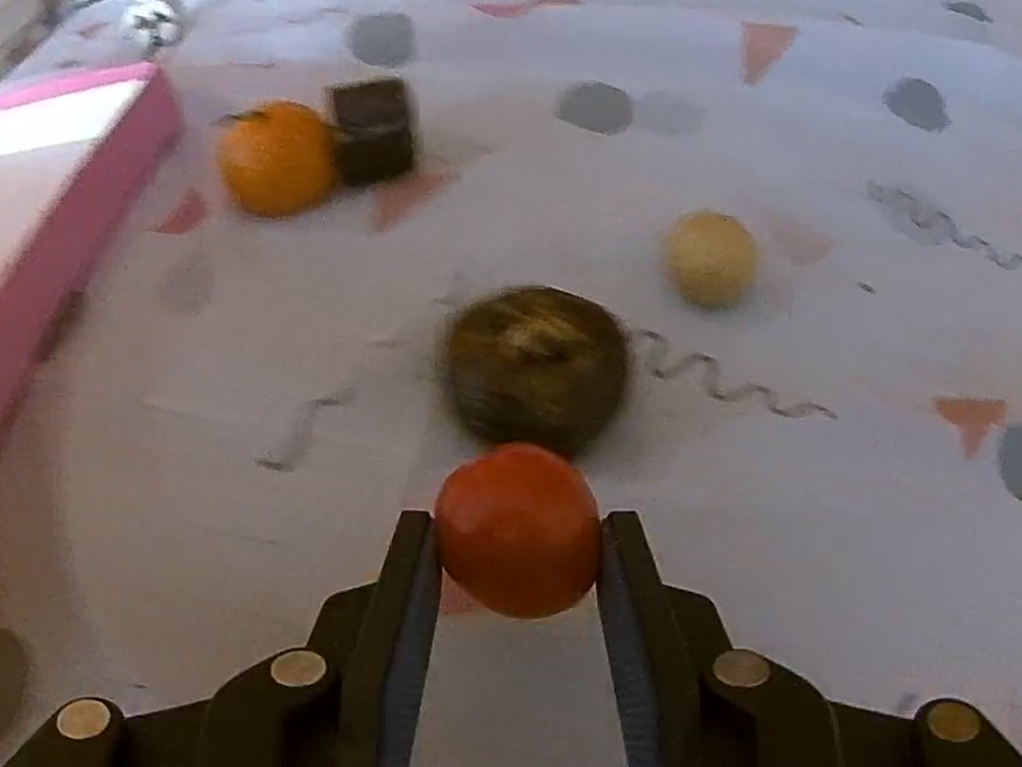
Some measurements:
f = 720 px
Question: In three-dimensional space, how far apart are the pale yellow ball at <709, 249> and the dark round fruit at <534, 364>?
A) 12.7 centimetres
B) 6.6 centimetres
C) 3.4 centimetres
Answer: B) 6.6 centimetres

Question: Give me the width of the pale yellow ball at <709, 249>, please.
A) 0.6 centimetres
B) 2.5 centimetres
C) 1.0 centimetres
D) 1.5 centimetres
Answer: B) 2.5 centimetres

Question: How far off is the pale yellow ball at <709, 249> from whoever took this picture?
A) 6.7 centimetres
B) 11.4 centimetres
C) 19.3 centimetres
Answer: C) 19.3 centimetres

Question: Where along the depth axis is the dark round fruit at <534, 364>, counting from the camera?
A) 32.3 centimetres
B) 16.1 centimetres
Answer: B) 16.1 centimetres

